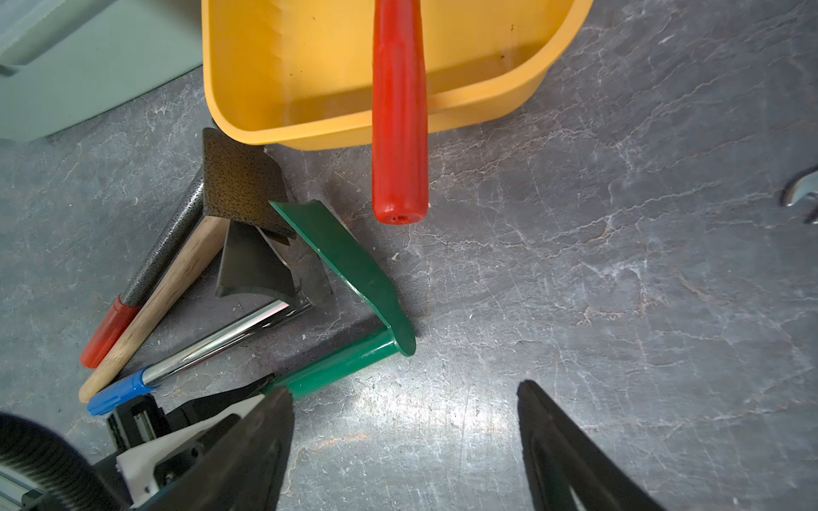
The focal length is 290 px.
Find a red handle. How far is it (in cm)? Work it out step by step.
Position in the image: (398, 68)
Edges: (372, 112), (426, 112)
Size in pixels = 426 - 372 = 54 px
True size: about 2.5 cm
Distance = focal length * true size / size in pixels = 290 * 2.5 / 54 = 13.4 cm
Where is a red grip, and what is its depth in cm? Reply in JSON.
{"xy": [120, 314], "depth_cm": 32.0}
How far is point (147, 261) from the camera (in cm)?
30.5
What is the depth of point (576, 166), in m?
0.193
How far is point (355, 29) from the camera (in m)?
0.246
